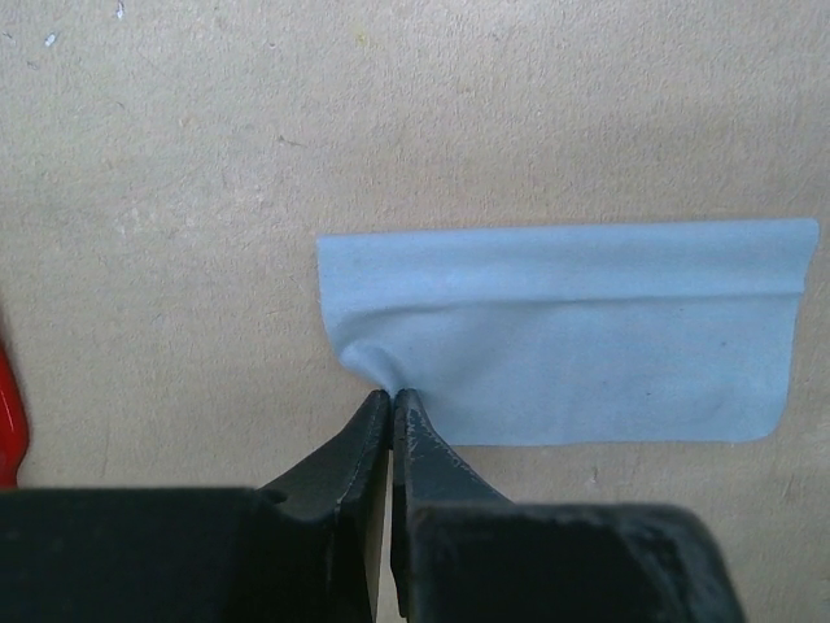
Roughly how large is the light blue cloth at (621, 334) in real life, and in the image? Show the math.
True size ≈ 13.7 cm
Endpoints: (332, 344), (793, 329)
Apparent size = √((793 − 332)² + (344 − 329)²) = 461 px
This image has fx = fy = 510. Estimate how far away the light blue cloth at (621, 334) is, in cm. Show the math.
Depth = focal length × true size / apparent size = 510 × 13.7 / 461 = 15.2 cm
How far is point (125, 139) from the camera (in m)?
0.136
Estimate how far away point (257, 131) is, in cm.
13.6
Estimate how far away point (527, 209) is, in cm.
14.1
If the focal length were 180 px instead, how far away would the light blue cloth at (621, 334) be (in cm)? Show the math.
Depth = focal length × true size / apparent size = 180 × 13.7 / 461 = 5.3 cm
